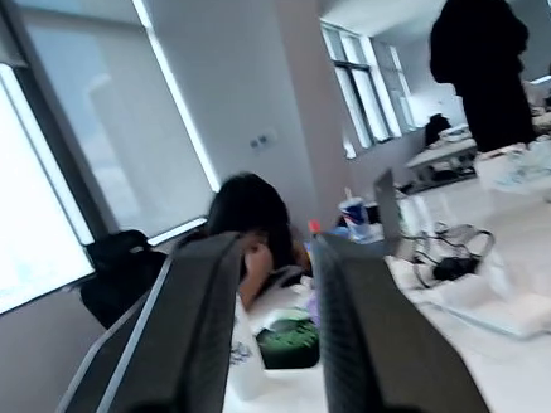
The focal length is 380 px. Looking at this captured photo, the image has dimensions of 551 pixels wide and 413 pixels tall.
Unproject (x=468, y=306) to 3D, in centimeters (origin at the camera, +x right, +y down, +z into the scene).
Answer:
(31.4, 16.4, 62.3)

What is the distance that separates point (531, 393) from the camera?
1.417 ft

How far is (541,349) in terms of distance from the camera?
503 mm

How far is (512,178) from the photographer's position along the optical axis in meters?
1.441

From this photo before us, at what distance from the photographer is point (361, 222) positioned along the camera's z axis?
138.0 centimetres

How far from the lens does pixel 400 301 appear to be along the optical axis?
0.221ft

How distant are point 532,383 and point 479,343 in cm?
12.0

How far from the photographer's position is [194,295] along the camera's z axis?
6.7 centimetres

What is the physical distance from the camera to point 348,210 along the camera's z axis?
137.9cm

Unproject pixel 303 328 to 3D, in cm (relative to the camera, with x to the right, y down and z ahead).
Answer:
(6.2, 27.0, 83.3)

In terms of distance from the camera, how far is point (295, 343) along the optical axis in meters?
0.768

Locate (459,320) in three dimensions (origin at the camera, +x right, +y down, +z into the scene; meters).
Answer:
(0.311, 0.194, 0.647)

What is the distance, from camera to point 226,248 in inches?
3.22
